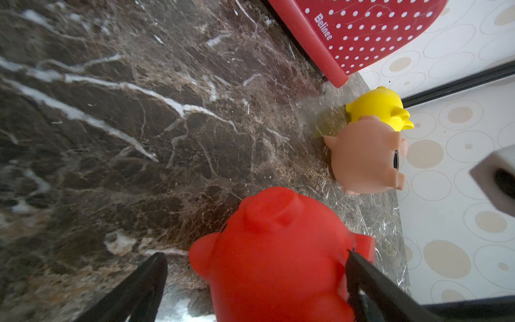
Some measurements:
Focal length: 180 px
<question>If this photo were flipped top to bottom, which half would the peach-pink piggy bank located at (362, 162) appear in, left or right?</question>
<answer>right</answer>
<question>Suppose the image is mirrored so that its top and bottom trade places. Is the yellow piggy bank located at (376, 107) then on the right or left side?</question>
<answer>right</answer>
